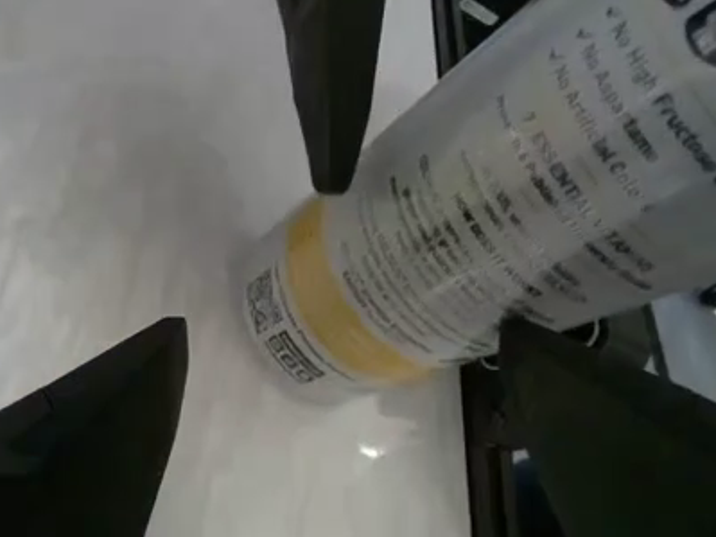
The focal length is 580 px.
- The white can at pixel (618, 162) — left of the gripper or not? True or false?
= false
